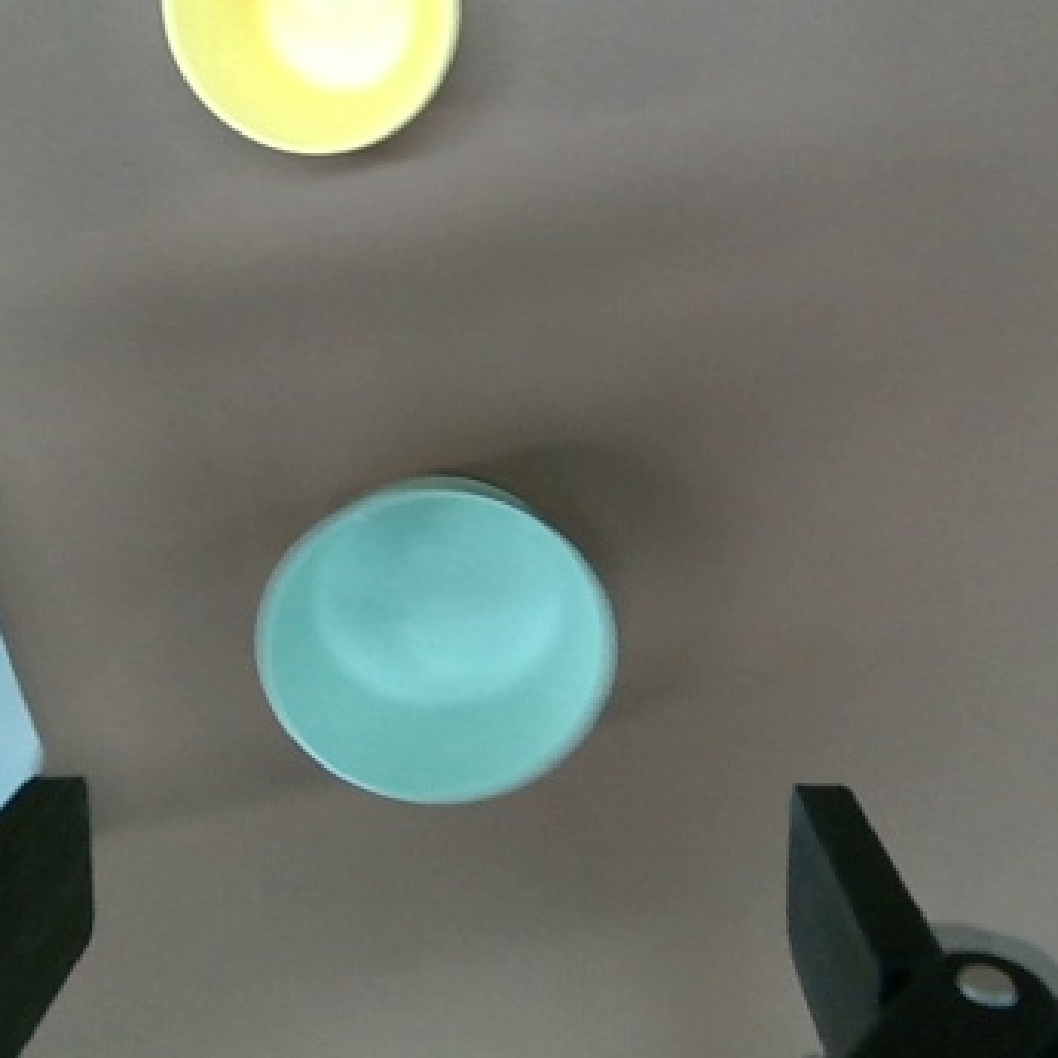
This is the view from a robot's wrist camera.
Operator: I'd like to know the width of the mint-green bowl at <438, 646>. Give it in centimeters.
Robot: ~11.9 centimeters.
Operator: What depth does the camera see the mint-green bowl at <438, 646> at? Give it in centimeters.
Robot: ~45.4 centimeters.
